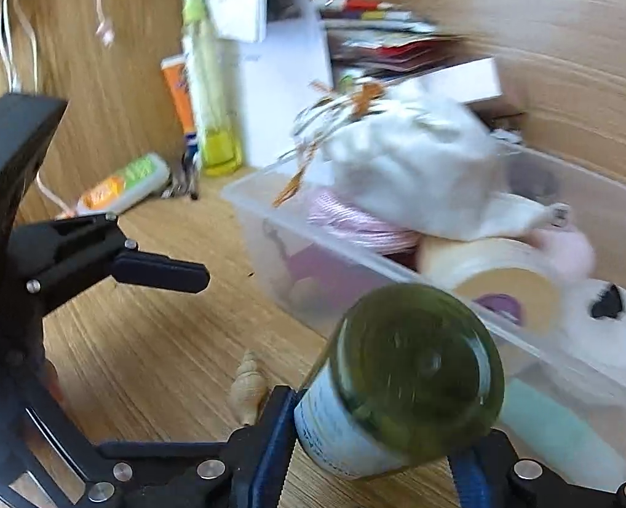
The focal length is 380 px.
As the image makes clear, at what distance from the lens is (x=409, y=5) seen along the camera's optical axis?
31.8 cm

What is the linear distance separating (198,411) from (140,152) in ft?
1.159

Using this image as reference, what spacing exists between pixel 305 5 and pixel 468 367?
0.276 m

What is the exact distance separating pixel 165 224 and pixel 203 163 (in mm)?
100

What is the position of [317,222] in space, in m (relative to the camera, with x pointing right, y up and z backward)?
(0.002, 0.018, -0.210)

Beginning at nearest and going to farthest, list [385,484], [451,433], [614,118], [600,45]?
[451,433], [385,484], [600,45], [614,118]

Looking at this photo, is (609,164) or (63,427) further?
(609,164)

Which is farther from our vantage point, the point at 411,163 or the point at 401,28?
the point at 401,28

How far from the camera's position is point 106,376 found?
7.82 inches

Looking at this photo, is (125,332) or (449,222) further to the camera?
(125,332)

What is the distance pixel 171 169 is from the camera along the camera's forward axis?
0.415 m

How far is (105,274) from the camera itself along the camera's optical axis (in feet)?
0.579

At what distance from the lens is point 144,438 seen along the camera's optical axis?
0.536ft

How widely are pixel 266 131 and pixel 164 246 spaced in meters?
0.155

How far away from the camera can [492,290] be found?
0.442ft

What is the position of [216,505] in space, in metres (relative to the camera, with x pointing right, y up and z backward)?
(-0.023, -0.052, -0.066)

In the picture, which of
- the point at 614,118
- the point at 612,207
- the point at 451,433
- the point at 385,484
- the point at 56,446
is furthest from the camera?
the point at 614,118

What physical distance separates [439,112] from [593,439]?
0.431 feet

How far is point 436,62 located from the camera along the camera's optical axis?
0.299 metres

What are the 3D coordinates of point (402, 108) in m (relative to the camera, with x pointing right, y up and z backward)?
(0.033, 0.058, -0.139)

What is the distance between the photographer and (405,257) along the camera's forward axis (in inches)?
7.60

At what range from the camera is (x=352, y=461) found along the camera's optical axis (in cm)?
8.1

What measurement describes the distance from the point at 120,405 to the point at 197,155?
0.335 meters
